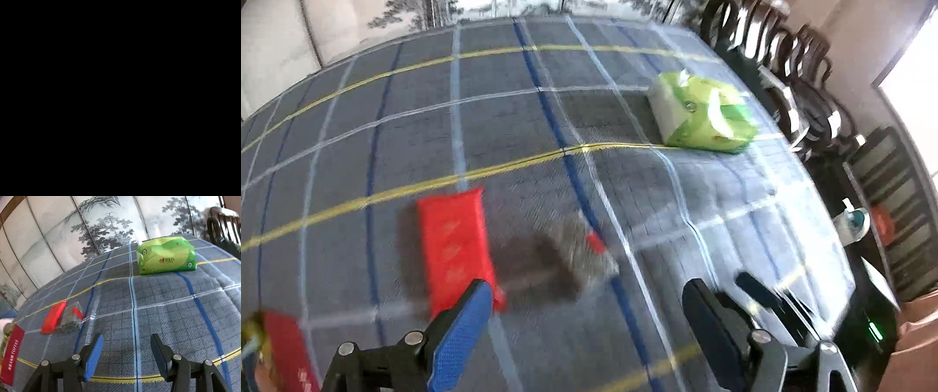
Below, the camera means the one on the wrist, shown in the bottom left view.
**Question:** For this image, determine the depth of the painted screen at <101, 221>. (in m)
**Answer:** Relative to the camera, the painted screen at <101, 221> sits at a depth of 0.834 m.

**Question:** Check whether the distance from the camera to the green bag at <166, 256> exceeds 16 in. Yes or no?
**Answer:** No.

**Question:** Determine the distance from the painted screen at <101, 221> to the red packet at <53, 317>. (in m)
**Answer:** A string stretched from the painted screen at <101, 221> to the red packet at <53, 317> would measure 0.929 m.

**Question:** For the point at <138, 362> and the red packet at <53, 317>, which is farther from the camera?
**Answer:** Of the point at <138, 362> and the red packet at <53, 317>, the one with the larger depth is the red packet at <53, 317>.

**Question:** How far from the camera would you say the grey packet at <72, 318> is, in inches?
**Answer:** The grey packet at <72, 318> lies at roughly 7.3 in from the camera.

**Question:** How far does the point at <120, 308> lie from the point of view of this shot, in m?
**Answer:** From the viewpoint of this photo, the point at <120, 308> is 0.193 m away.

